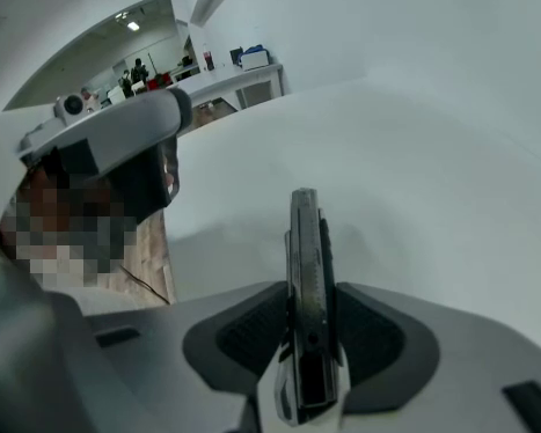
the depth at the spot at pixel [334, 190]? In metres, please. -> 0.18 metres
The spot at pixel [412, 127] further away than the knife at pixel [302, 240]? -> yes
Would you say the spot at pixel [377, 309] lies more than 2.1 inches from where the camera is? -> yes
